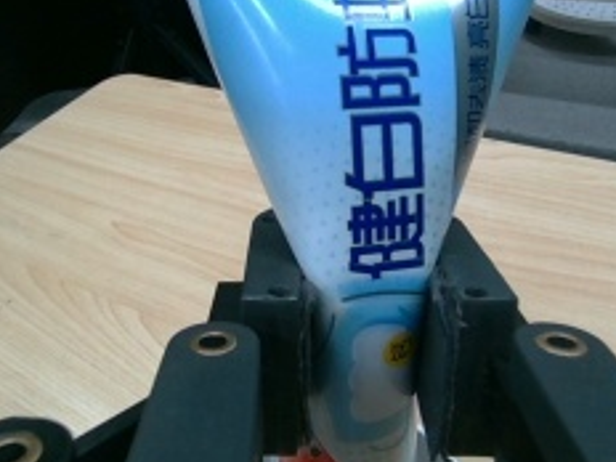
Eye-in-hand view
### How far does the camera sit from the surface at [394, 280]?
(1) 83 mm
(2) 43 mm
1

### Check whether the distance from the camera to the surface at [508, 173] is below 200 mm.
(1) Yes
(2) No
2

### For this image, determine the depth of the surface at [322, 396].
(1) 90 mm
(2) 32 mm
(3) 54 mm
1

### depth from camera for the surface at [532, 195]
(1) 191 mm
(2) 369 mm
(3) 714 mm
2

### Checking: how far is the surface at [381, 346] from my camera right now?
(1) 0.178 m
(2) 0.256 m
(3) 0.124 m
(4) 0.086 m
4

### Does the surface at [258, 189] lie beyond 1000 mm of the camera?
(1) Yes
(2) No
2

